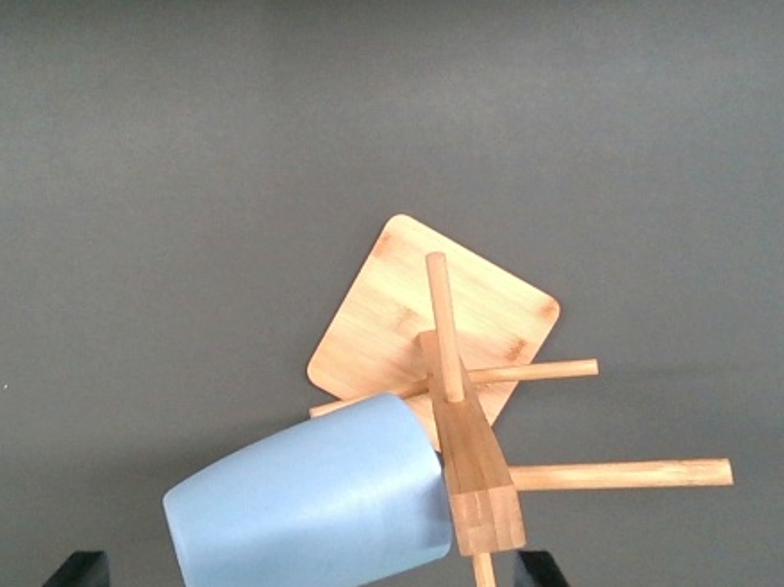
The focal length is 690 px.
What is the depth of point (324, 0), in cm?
55.6
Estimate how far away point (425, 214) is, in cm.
57.6
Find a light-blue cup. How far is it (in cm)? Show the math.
Position in the image: (329, 507)
Edges: (177, 554), (440, 467)
Apparent size = sqrt((440 - 177)^2 + (554 - 467)^2) = 277 px
Physical size: about 10.8 cm
Distance = focal length * physical size / apparent size = 690 * 10.8 / 277 = 26.9 cm
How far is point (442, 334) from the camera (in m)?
0.348
